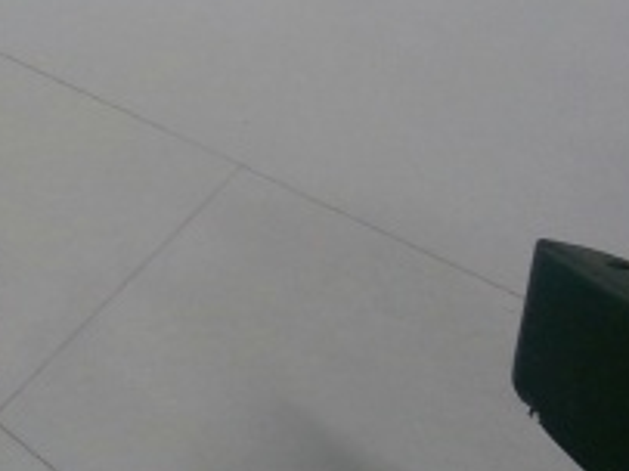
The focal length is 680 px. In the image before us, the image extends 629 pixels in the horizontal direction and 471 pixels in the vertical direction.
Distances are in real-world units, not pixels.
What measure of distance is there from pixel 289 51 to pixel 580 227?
0.102 metres

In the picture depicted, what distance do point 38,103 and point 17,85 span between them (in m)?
0.013

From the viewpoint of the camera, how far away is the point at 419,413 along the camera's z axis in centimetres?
14.4

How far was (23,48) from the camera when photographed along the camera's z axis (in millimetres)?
217

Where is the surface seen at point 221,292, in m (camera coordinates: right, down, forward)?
(-0.022, 0.014, 0.159)

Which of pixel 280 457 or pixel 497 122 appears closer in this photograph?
pixel 280 457

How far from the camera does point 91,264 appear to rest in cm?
16.1

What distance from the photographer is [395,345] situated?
154 mm

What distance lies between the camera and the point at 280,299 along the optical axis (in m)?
0.160

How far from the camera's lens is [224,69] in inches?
8.45

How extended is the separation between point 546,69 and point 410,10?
0.161 ft

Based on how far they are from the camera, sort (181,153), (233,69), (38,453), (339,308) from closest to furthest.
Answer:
(38,453) < (339,308) < (181,153) < (233,69)

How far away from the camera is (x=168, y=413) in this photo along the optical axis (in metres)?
0.139

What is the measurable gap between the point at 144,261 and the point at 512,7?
0.158m

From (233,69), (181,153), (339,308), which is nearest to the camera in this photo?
(339,308)

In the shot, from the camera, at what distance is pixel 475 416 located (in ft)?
0.477

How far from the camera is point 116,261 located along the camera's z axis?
16.3cm

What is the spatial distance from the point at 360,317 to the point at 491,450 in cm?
3.8

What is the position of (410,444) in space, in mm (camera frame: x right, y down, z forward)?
(18, 42, 140)

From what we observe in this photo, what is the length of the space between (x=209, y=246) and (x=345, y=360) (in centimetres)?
4.5

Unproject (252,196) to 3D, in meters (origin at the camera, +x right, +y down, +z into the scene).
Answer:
(-0.017, -0.010, 0.180)

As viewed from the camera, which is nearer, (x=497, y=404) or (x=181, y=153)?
(x=497, y=404)
